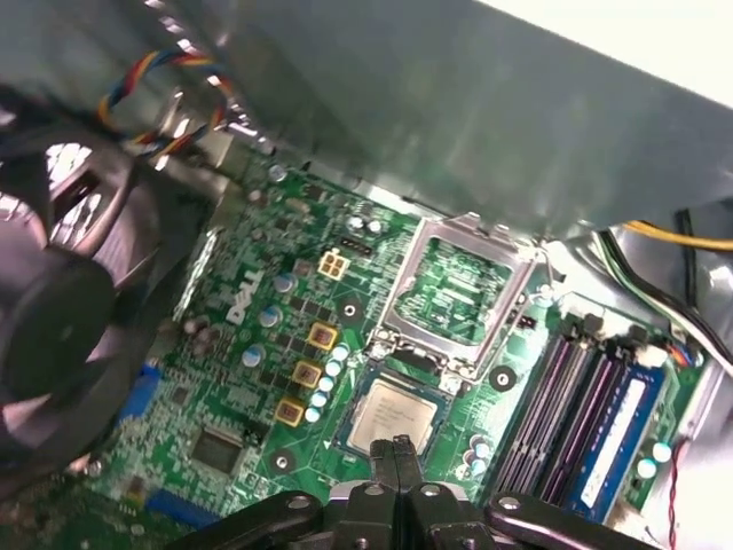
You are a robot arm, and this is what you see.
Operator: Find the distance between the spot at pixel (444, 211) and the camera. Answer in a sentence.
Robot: The range from the camera to the spot at pixel (444, 211) is 7.9 in.
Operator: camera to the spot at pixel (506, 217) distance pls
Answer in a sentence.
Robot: The camera is separated from the spot at pixel (506, 217) by 6.7 in.
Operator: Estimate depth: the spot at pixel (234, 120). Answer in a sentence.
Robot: The estimated depth of the spot at pixel (234, 120) from the camera is 8.1 in.
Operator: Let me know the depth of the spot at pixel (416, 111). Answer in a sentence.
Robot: The image puts the spot at pixel (416, 111) at a depth of 4.4 in.
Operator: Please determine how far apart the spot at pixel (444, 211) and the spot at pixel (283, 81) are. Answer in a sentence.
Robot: A straight line from the spot at pixel (444, 211) to the spot at pixel (283, 81) would be 3.7 in long.
